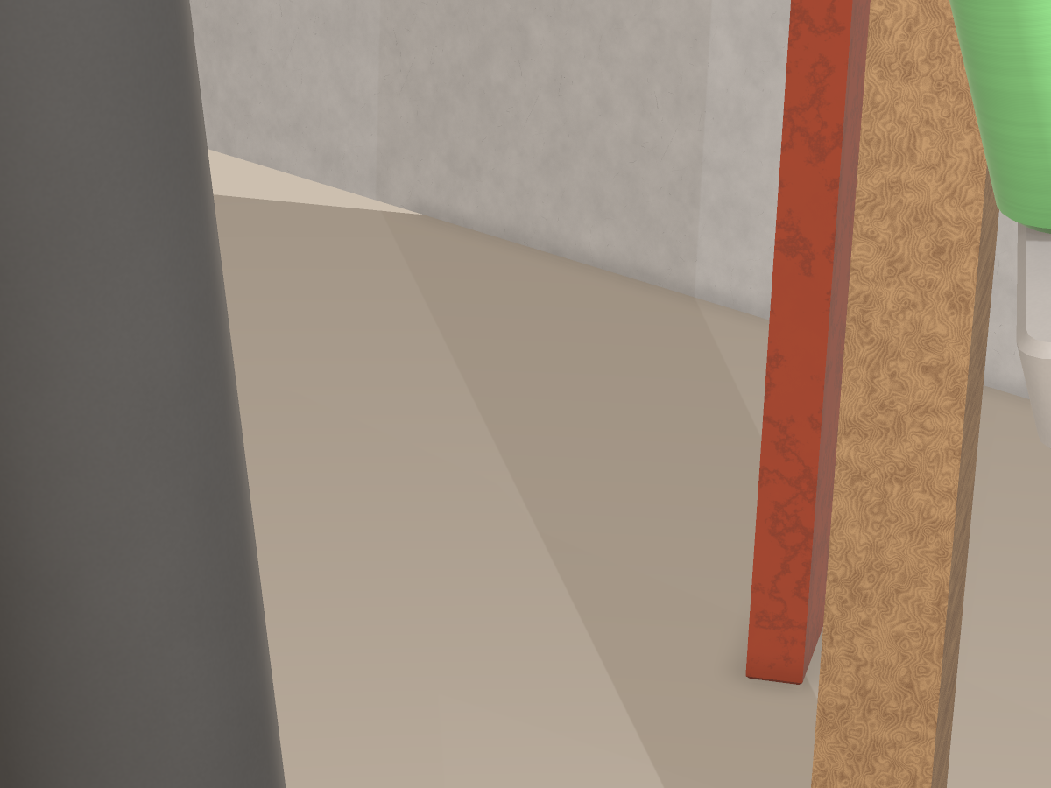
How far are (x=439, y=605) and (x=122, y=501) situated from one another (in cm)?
296.7

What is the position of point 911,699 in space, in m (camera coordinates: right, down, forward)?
(0.314, 0.249, 2.362)

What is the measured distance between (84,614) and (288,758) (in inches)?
100.94

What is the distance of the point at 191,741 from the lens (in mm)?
470

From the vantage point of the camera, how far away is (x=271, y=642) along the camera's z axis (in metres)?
3.282

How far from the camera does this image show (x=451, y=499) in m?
3.757

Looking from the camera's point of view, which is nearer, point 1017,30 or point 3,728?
point 3,728

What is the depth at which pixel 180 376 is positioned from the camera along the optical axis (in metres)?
0.450

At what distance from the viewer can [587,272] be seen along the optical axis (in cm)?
484.1

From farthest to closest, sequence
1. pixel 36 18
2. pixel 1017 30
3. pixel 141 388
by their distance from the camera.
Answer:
pixel 1017 30 → pixel 141 388 → pixel 36 18

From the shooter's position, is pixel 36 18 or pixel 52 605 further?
pixel 52 605

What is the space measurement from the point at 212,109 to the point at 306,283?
955 mm

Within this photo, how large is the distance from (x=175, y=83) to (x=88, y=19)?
0.021m

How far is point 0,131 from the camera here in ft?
1.391

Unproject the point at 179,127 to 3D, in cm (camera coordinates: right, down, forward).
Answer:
(-5.3, -4.1, 44.1)

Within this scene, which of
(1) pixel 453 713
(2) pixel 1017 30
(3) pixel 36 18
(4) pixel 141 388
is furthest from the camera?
(1) pixel 453 713

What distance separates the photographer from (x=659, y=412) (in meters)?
4.136

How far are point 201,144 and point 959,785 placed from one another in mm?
2624

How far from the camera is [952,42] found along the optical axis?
2.200m

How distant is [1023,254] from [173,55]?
0.840 ft

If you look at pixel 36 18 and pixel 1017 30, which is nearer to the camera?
pixel 36 18

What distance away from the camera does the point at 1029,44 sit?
2.012 ft

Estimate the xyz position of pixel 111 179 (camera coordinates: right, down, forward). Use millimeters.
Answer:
(-62, -32, 432)
